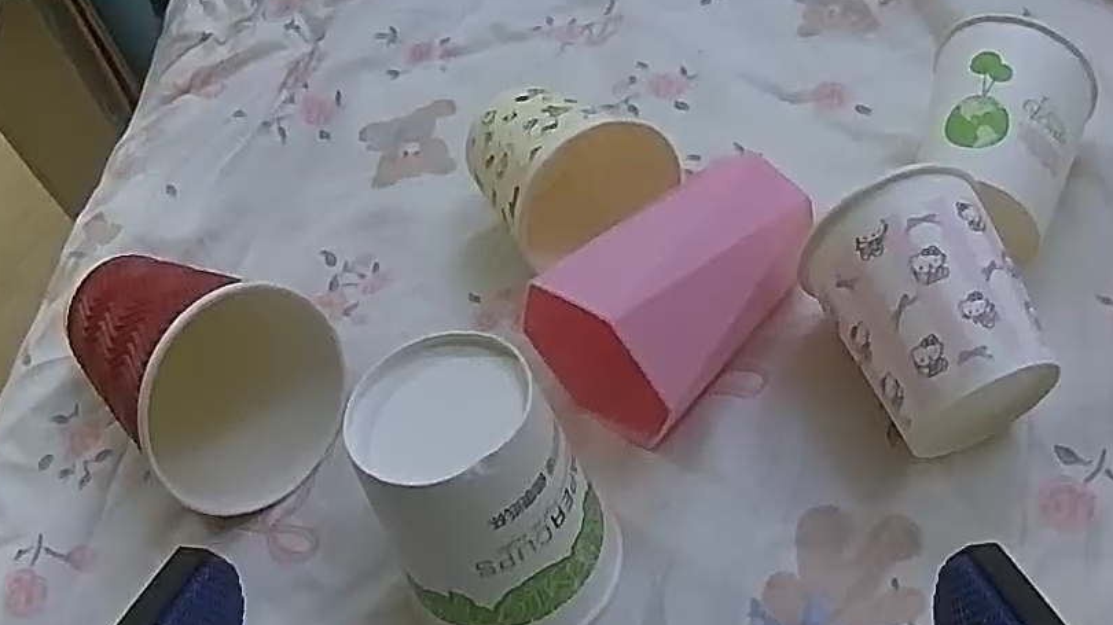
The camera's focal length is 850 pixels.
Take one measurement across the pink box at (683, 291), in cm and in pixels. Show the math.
Physical size ≈ 5.6 cm
Opposite edges: (612, 228), (742, 342)
Apparent size = √((742 - 612)² + (342 - 228)²) = 173 px
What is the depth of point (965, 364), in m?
0.22
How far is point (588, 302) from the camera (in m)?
0.25
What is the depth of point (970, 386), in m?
0.22
